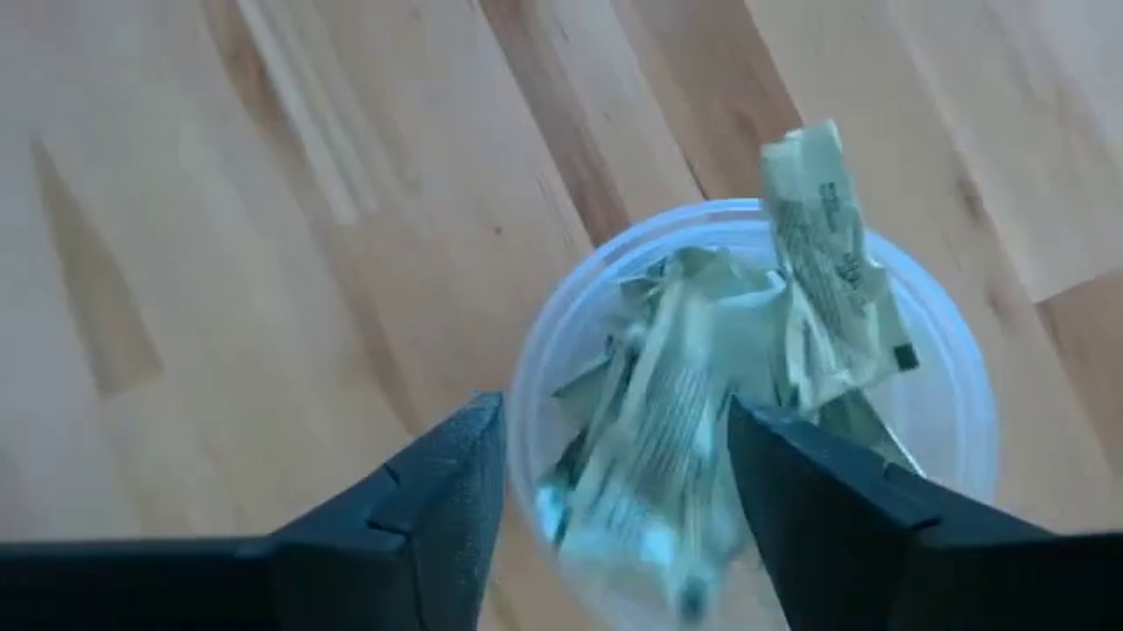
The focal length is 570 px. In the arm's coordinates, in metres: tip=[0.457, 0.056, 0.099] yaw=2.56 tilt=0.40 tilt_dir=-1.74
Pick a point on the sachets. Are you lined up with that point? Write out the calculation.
Sachets: at (825, 263)
Spot straight below the gripper: (630, 406)
Gap right in the picture ≈ 0.041 m
Gap up in the picture ≈ 0.031 m
Picture right, in the arm's axes = (cos(yaw), sin(yaw)) = (cos(2.56), sin(2.56)) = (-0.836, 0.549)
Picture up, in the arm's axes = (-sin(yaw), cos(yaw)) = (-0.549, -0.836)
Move = gap right * picture right + gap up * picture up = 0.041 * (-0.836, 0.549) + 0.031 * (-0.549, -0.836) = (-0.051, -0.003) m
New position = tip + move = (0.457, 0.056) + (-0.051, -0.003) = (0.406, 0.053) m
Distance to move = sqrt((-0.051)^2 + (-0.003)^2) = 0.051 m
Lined up (within 0.02 m)? 0.051 >= 0.02, so no
